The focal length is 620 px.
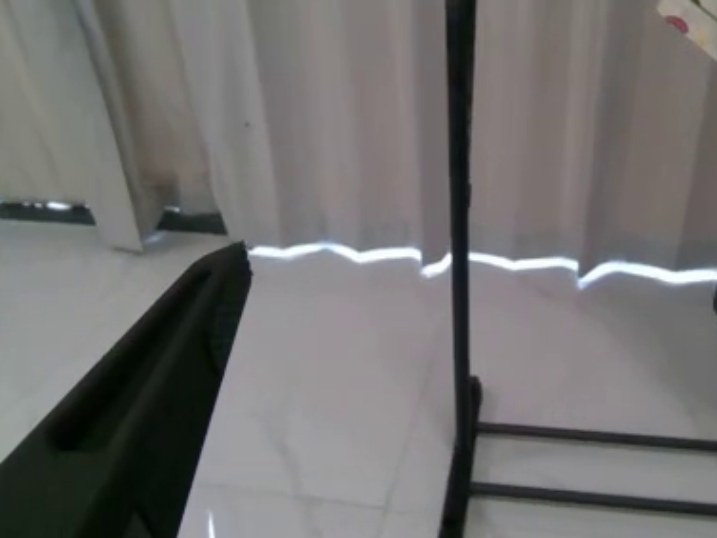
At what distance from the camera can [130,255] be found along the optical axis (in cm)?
170.1

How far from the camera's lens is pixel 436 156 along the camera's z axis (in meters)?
1.415

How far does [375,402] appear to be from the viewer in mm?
1174

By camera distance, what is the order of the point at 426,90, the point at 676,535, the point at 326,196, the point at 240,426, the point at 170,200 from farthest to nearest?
the point at 170,200 > the point at 326,196 > the point at 426,90 > the point at 240,426 > the point at 676,535

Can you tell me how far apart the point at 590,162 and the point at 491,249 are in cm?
31.6

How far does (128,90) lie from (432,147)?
799 mm

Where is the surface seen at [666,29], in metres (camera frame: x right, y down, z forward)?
(0.608, -0.475, 1.159)

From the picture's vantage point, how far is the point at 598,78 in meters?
1.236

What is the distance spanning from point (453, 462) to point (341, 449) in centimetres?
20.8

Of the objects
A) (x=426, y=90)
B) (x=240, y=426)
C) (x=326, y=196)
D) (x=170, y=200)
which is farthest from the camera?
(x=170, y=200)

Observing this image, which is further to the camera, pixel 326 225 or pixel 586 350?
pixel 326 225

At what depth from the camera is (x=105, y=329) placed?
4.710ft

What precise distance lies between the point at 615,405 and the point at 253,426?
0.667 meters

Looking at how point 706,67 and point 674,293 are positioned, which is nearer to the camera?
point 706,67

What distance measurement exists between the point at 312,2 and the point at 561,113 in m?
0.582

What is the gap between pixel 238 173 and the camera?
159.1 cm

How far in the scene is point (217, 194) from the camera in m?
1.638

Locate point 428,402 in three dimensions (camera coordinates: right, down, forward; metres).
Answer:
(0.136, 0.252, 1.162)

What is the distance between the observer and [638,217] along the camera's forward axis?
135.0 centimetres

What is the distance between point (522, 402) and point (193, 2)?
3.641ft

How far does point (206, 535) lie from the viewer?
960 millimetres

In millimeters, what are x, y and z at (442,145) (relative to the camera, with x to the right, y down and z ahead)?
(193, -281, 1401)

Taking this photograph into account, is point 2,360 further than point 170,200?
No
